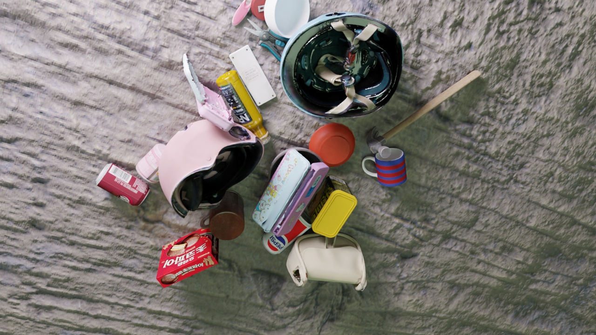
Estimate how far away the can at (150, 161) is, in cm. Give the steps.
Opposite edges: (156, 143), (149, 183)
Actual size across the view ≈ 9.6 cm
Size in pixels = √((156 - 149)² + (183 - 143)²) = 41 px
Focal length ≈ 430 px
Depth = focal length × actual size / size in pixels = 430 × 9.6 / 41 = 100.7 cm
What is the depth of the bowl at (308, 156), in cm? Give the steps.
Opposite edges: (268, 178), (321, 158)
Actual size across the view ≈ 14.3 cm
Size in pixels = √((321 - 268)² + (178 - 158)²) = 57 px
Depth = focal length × actual size / size in pixels = 430 × 14.3 / 57 = 107.9 cm
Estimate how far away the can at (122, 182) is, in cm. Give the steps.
Opposite edges: (100, 172), (146, 197)
Actual size across the view ≈ 12.7 cm
Size in pixels = √((146 - 100)² + (197 - 172)²) = 52 px
Depth = focal length × actual size / size in pixels = 430 × 12.7 / 52 = 105.0 cm
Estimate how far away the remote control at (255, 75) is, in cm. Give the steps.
Opposite edges: (237, 49), (267, 102)
Actual size across the view ≈ 13.9 cm
Size in pixels = √((267 - 237)² + (102 - 49)²) = 61 px
Depth = focal length × actual size / size in pixels = 430 × 13.9 / 61 = 98.0 cm
